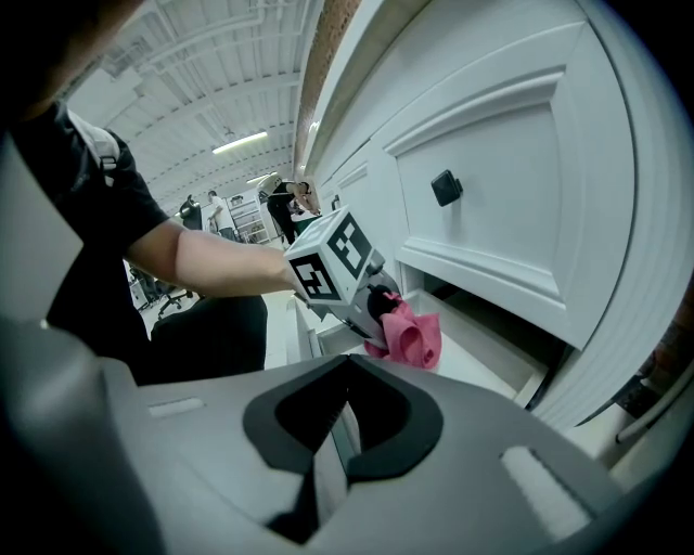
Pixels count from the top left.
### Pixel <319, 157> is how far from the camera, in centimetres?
51.4

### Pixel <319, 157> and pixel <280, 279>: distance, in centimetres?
52.8

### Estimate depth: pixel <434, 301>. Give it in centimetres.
27.8

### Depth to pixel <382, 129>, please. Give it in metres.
0.187

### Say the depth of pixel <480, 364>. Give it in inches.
7.6

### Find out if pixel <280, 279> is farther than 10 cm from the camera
Yes.

